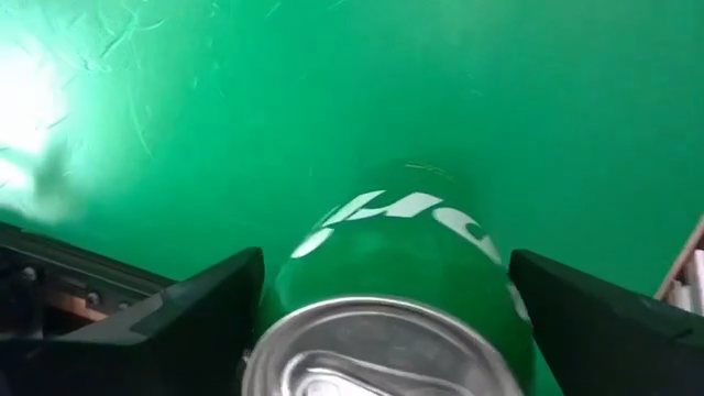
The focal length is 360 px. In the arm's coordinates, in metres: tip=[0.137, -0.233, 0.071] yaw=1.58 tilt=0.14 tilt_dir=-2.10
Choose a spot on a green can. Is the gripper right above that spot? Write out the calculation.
Green can: at (384, 238)
Spot straight below the gripper: (388, 263)
Gap right in the picture ≈ 0.001 m
Gap up in the picture ≈ 0.022 m
Picture right, in the arm's axes = (cos(yaw), sin(yaw)) = (cos(1.58), sin(1.58)) = (-0.009, 1.000)
Picture up, in the arm's axes = (-sin(yaw), cos(yaw)) = (-1.000, -0.009)
Move = gap right × picture right + gap up × picture up = 0.001 × (-0.009, 1.000) + 0.022 × (-1.000, -0.009) = (-0.022, 0.001) m
Goal = tip + move = (0.137, -0.233) + (-0.022, 0.001) = (0.115, -0.232) m
Length of the move = √((-0.022)² + 0.001²) = 0.022 m
Lined up (within 0.02 m)? 0.022 ≥ 0.02, so no
